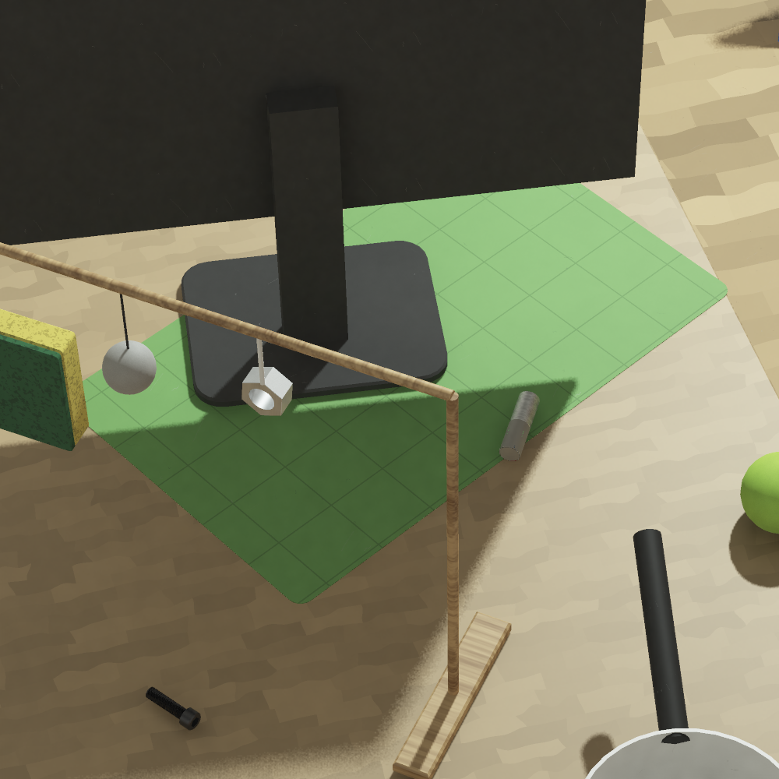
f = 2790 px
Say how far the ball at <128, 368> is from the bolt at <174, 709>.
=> 0.29 metres
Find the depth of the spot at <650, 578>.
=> 2.10 metres
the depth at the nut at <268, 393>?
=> 1.99 metres
